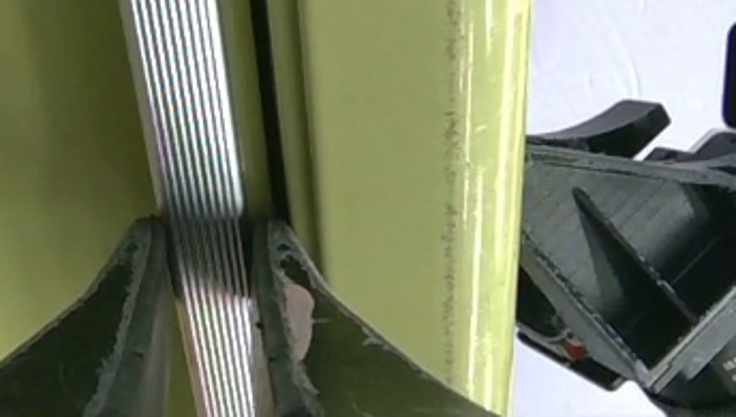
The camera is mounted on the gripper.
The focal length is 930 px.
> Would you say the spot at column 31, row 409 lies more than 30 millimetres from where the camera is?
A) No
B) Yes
B)
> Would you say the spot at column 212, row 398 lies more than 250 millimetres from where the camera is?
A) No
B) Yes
A)
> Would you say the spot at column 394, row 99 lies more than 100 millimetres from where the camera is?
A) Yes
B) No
A)
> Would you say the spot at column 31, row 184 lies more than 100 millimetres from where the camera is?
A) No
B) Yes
B)
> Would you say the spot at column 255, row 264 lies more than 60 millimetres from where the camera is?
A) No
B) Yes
B)
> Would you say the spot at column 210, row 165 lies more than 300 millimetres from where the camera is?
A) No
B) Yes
A)
